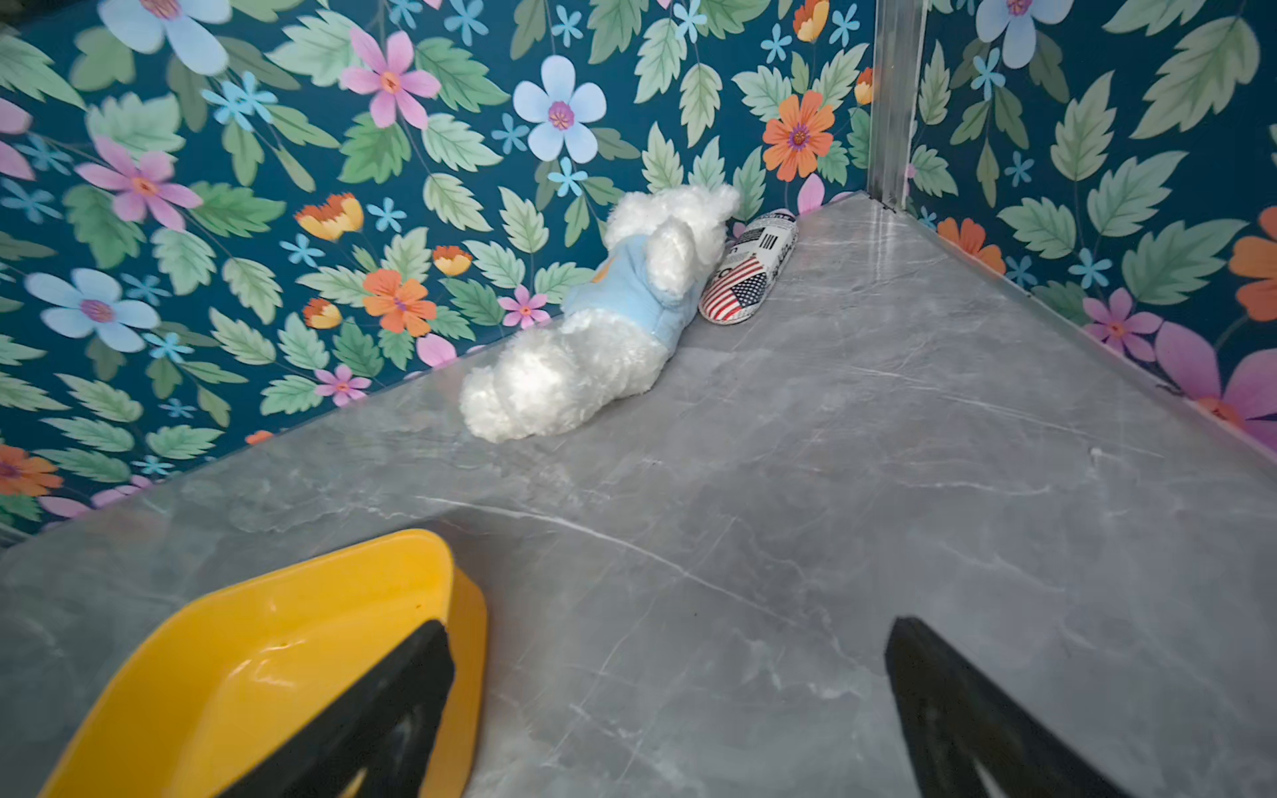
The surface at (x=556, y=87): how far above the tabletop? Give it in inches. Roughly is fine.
around 8 in
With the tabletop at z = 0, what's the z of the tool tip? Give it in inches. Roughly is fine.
around 8 in
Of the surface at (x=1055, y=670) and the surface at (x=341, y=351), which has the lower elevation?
the surface at (x=1055, y=670)
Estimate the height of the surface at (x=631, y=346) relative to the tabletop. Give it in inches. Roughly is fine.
around 3 in
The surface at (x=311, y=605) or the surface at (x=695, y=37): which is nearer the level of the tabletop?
the surface at (x=311, y=605)
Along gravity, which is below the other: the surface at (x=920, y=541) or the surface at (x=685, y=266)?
the surface at (x=920, y=541)
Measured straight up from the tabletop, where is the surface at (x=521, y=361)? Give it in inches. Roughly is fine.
around 5 in
